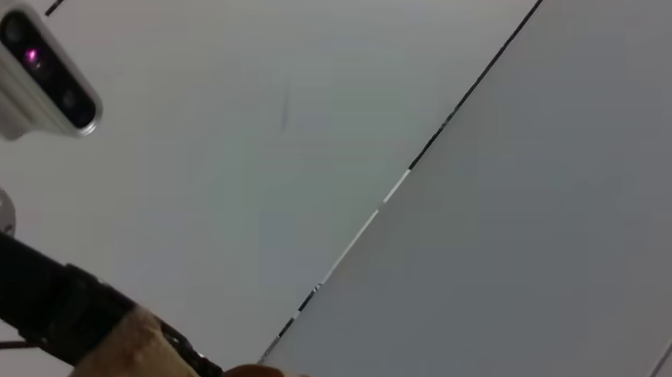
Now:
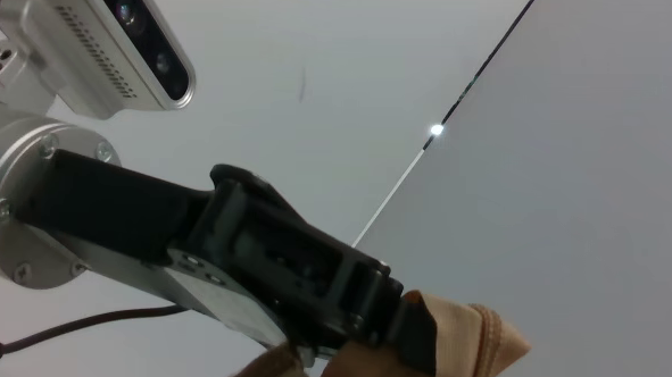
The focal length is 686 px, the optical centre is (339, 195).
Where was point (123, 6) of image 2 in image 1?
moved
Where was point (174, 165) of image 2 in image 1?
[157, 185]
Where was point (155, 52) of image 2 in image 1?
moved
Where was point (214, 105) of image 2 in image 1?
[198, 128]
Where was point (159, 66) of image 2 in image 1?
moved
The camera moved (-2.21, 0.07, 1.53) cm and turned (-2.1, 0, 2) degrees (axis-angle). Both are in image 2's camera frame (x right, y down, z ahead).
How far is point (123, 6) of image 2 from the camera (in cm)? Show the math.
Same point in image 1: it moved, so can't triangulate
Estimated depth ≈ 27.7 cm
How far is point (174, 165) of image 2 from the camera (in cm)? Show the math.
Same point in image 1: (157, 185)
Lens distortion: small
Without the rotation = (157, 185) rotated by (2.1, 0, -2) degrees = (156, 166)
Shift in x = 156 - 174 = -18 px
Pixels from centre = 156 - 339 = -183 px
Depth = (focal length × move right - pixels from centre × move ahead) / shift = (686 × (-2.21) - (-183) × 1.53) / (-18) = (-1516.06 - (-279.99)) / (-18) = -1236.07 / (-18) = 68.7 cm
